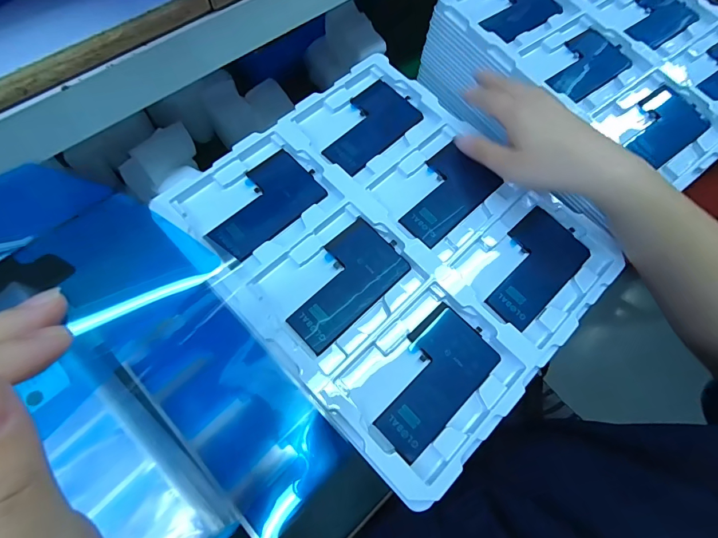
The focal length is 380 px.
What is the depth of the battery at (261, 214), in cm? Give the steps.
Opposite edges: (213, 241), (306, 169)
Physical size: about 10.5 cm
Size in the image = sqrt((306 - 213)^2 + (241 - 169)^2) = 118 px
Distance from the camera = focal length * physical size / size in the image = 380 * 10.5 / 118 = 33.8 cm
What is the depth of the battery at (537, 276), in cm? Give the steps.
Opposite edges: (565, 227), (491, 309)
Physical size: about 9.8 cm
Size in the image = sqrt((565 - 491)^2 + (309 - 227)^2) = 110 px
Distance from the camera = focal length * physical size / size in the image = 380 * 9.8 / 110 = 33.9 cm
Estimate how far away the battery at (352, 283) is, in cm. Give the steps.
Opposite edges: (292, 329), (386, 241)
Physical size: about 10.8 cm
Size in the image = sqrt((386 - 292)^2 + (329 - 241)^2) = 129 px
Distance from the camera = focal length * physical size / size in the image = 380 * 10.8 / 129 = 31.8 cm
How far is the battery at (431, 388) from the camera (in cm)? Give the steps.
Opposite edges: (476, 330), (385, 437)
Physical size: about 11.0 cm
Size in the image = sqrt((476 - 385)^2 + (437 - 330)^2) = 140 px
Distance from the camera = focal length * physical size / size in the image = 380 * 11.0 / 140 = 29.9 cm
